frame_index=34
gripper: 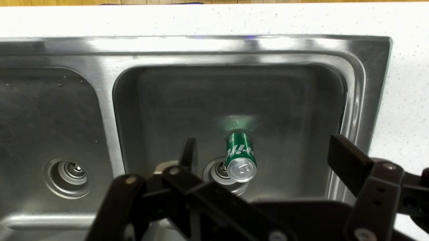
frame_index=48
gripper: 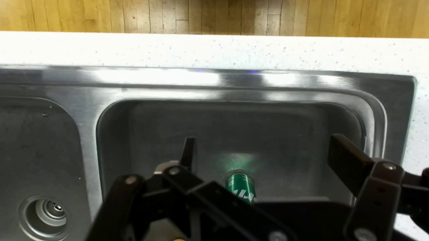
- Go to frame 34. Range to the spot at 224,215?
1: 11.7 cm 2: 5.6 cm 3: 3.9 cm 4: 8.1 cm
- 4
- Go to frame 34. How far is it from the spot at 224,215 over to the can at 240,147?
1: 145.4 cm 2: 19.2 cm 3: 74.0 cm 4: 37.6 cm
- 4
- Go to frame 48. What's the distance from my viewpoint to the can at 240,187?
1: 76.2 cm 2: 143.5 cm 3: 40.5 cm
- 3
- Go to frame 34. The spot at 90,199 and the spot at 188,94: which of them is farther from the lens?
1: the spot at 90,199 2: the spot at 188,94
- 1
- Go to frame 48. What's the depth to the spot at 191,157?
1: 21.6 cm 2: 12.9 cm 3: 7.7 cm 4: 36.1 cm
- 2
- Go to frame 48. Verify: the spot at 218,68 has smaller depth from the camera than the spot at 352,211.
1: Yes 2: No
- 2
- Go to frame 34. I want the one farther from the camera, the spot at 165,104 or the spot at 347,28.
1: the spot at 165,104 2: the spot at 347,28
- 1
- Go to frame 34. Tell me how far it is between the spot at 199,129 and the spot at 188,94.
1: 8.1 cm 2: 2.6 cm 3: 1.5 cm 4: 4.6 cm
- 1
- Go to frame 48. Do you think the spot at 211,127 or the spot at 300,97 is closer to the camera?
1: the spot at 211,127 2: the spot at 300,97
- 2
